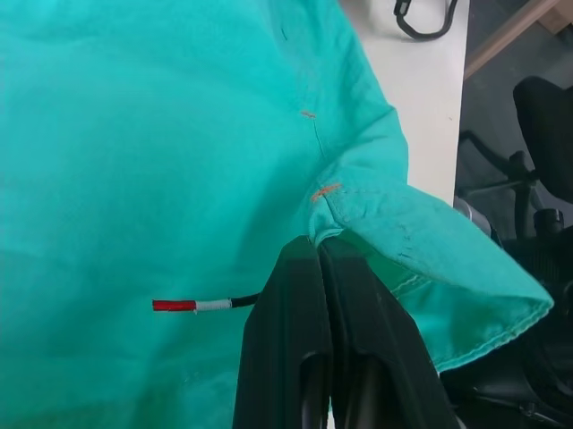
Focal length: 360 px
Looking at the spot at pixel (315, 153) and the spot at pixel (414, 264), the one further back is the spot at pixel (315, 153).
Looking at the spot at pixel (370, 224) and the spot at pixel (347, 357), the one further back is the spot at pixel (370, 224).
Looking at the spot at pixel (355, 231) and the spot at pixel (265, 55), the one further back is the spot at pixel (265, 55).
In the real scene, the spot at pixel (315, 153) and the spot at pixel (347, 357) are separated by 119 millimetres, point to point.
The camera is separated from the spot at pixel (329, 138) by 172 millimetres.
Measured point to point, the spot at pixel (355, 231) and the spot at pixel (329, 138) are 83 millimetres apart.
